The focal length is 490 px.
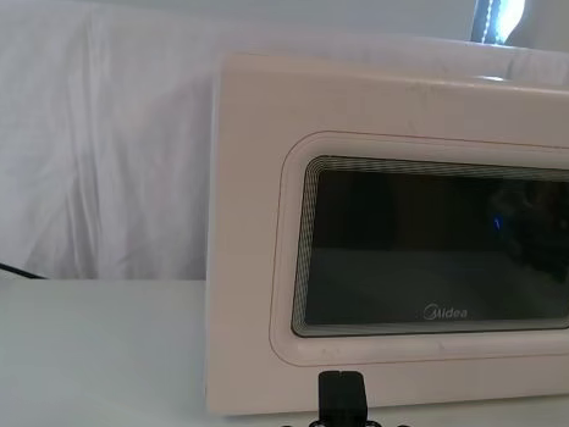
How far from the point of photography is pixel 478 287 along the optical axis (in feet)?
1.111

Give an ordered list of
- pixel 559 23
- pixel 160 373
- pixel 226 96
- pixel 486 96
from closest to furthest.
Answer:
pixel 226 96, pixel 486 96, pixel 160 373, pixel 559 23

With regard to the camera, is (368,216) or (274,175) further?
(368,216)

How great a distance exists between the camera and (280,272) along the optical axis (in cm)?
30.2

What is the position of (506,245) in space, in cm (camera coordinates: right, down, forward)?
(15.6, 2.3, 33.1)

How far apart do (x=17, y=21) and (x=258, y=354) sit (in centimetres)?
46.1

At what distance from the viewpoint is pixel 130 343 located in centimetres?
43.5

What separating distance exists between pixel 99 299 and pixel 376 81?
14.88 inches

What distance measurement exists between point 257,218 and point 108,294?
0.998ft

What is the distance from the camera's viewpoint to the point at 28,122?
0.563 meters

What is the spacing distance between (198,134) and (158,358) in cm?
28.2

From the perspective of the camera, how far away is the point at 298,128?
0.273m

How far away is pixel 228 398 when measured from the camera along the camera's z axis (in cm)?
32.4

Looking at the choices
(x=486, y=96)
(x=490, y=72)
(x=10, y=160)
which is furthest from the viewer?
(x=490, y=72)

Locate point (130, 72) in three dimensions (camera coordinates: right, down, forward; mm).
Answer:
(-177, -162, 564)

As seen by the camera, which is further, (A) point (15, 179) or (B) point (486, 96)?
(A) point (15, 179)

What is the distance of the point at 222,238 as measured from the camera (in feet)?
0.941

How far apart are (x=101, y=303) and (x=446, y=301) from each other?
1.134 feet

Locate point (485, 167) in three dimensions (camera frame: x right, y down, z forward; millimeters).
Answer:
(130, -30, 305)

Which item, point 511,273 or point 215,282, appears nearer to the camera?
point 215,282

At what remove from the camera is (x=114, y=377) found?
15.29 inches

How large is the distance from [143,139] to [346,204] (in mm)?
364

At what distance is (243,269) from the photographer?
11.64 inches
